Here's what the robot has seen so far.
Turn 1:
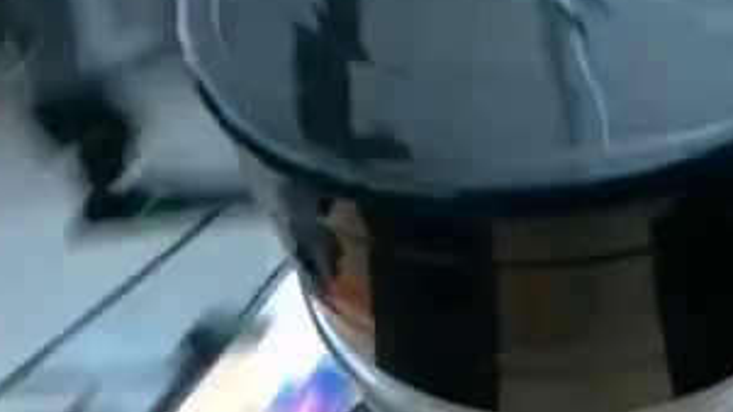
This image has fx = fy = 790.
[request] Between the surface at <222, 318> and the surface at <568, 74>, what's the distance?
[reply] A string stretched from the surface at <222, 318> to the surface at <568, 74> would measure 22 inches.
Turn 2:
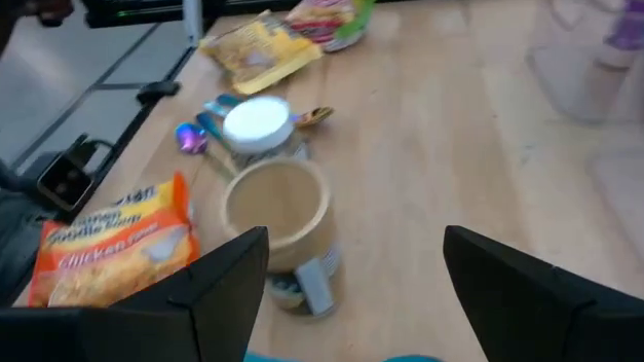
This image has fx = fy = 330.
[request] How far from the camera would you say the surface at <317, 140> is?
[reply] The estimated depth of the surface at <317, 140> from the camera is 14 inches.
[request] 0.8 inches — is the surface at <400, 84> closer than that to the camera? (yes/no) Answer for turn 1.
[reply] No.
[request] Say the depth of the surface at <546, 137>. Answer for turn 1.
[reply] The distance between the lens and the surface at <546, 137> is 2 inches.
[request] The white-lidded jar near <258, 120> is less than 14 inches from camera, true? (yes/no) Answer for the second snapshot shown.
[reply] Yes.
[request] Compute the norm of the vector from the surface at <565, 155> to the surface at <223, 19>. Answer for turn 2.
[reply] In the real scene, the surface at <565, 155> and the surface at <223, 19> are separated by 22 inches, point to point.
